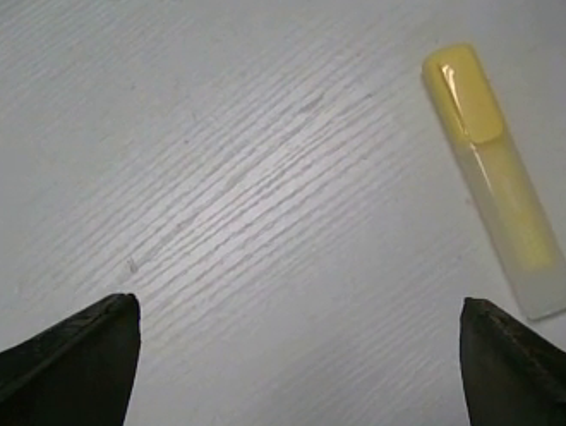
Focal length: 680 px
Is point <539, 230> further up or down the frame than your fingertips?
Up.
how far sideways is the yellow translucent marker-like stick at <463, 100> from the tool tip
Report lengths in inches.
Right 2.5 in.
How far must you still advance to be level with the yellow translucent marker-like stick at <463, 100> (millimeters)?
135 mm.
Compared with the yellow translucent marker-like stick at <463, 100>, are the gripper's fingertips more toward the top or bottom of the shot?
Bottom.
